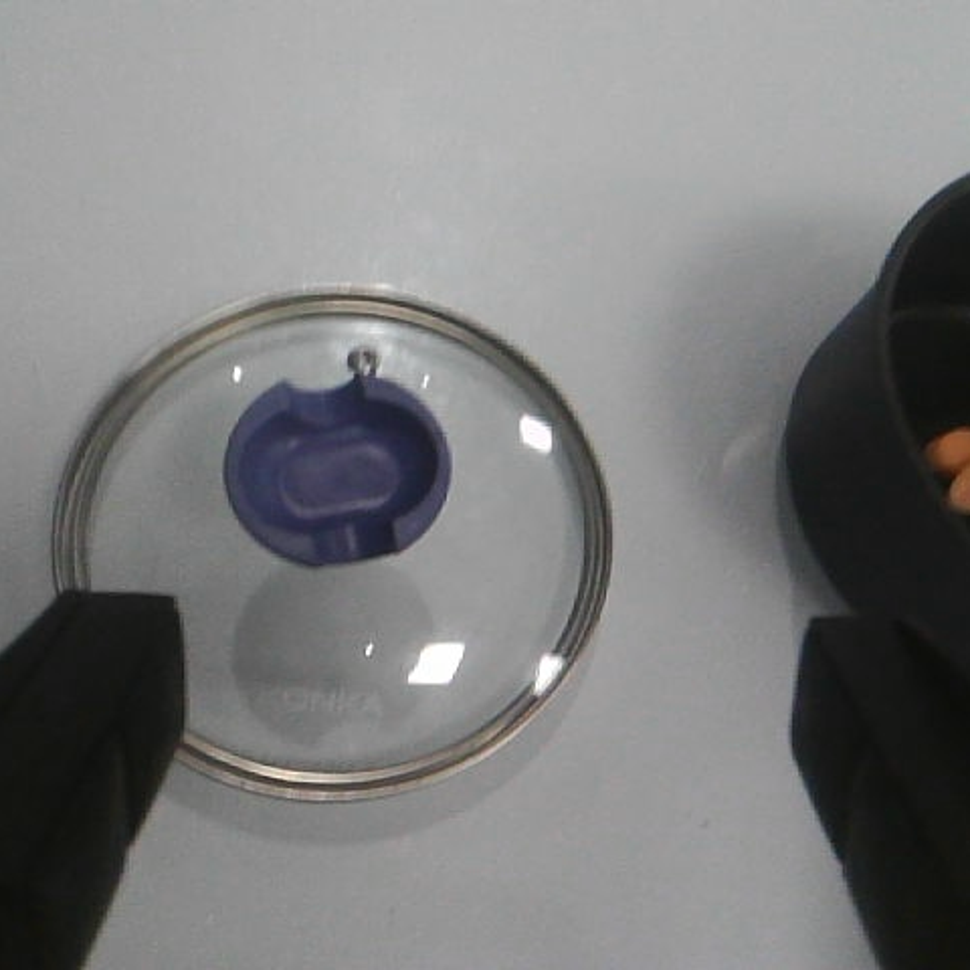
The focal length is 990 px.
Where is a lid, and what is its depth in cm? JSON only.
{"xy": [360, 490], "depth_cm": 27.6}
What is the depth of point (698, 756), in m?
0.31
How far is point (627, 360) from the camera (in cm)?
35.8
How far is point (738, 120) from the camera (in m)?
0.41
